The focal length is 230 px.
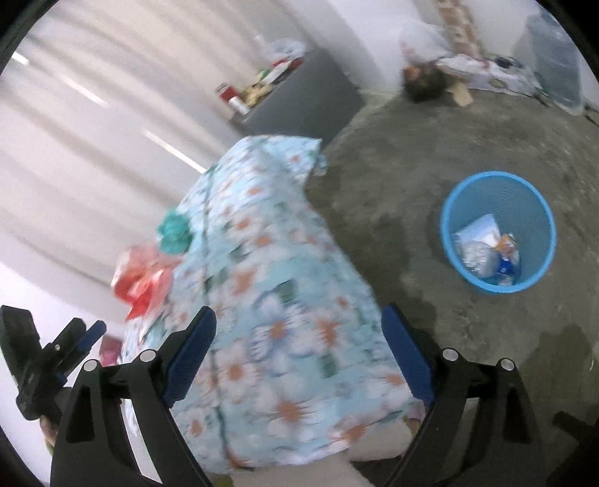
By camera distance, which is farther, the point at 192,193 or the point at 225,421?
the point at 192,193

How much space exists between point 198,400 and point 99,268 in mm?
1554

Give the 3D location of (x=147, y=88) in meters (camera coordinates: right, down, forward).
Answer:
(-0.743, -0.789, 0.754)

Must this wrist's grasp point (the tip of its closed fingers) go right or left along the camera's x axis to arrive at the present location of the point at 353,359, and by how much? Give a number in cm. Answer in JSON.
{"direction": "right", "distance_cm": 5.2}

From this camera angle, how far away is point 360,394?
6.42 inches

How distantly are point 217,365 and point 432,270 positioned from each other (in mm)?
581

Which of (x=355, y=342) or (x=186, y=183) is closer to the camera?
(x=355, y=342)

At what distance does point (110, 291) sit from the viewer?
1.217m

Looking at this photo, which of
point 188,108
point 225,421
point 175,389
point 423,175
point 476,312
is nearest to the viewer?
point 175,389

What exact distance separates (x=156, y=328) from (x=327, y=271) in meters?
0.333

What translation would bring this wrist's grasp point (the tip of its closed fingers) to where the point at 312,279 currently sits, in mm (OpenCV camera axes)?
(15, -3, 116)

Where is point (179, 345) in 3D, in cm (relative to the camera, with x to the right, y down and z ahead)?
(-4.7, 3.9, 7.7)

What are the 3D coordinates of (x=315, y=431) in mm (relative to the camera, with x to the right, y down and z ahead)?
(14, 145, 139)

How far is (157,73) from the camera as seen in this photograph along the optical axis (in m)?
0.739

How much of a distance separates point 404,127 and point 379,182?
313 mm

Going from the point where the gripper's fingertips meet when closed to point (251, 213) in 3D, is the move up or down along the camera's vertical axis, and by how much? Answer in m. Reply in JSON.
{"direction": "up", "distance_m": 0.083}

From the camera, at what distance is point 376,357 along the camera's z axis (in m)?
0.220

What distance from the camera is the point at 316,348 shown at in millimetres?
181

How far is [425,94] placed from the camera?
76.1 cm

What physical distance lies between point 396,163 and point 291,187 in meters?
0.546

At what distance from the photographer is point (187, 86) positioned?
88.5 cm

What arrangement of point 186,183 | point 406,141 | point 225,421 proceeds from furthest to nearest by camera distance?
point 186,183
point 406,141
point 225,421

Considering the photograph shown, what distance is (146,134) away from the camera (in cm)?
88.5

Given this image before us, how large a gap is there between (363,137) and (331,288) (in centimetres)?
93.5

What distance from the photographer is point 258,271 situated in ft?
0.800

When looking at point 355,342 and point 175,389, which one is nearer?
point 175,389

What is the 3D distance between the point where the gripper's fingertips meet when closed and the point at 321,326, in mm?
84
